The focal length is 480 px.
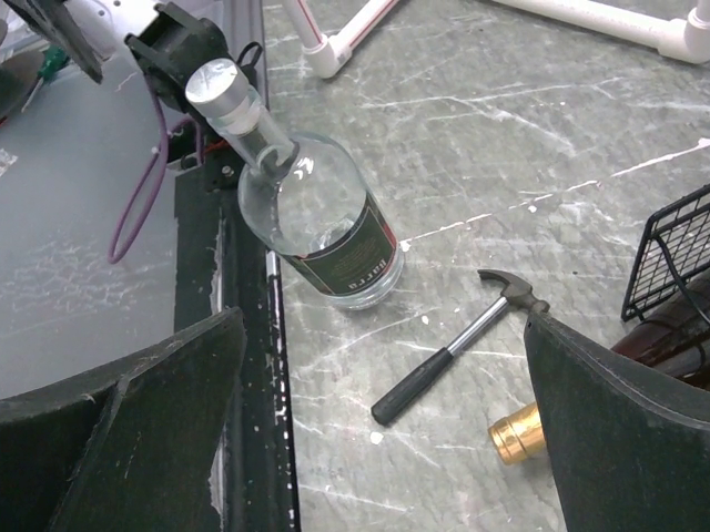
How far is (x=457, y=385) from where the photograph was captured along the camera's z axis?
15.21 inches

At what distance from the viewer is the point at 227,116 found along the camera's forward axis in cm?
27.4

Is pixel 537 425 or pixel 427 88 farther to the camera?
pixel 427 88

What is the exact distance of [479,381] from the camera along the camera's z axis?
38.1cm

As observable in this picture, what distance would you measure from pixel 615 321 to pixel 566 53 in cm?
30.6

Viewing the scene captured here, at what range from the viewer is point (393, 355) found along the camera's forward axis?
418 mm

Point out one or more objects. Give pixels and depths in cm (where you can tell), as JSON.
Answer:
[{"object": "clear wine bottle", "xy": [323, 231]}, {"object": "small hammer", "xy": [454, 343], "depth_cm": 39.3}]

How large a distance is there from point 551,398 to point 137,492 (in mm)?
94

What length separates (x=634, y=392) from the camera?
3.12 inches

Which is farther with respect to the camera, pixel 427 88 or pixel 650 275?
pixel 427 88

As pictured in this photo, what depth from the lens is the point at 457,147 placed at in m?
0.492

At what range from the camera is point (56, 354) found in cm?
56.0

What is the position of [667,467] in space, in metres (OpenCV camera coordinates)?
(0.045, 0.029, 0.065)

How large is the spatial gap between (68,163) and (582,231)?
0.693 m

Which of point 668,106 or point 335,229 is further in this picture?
point 668,106

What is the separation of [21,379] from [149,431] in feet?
1.872

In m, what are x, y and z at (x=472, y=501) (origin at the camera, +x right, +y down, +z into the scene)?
(0.086, 0.173, 0.346)

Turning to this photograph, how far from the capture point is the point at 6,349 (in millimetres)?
591
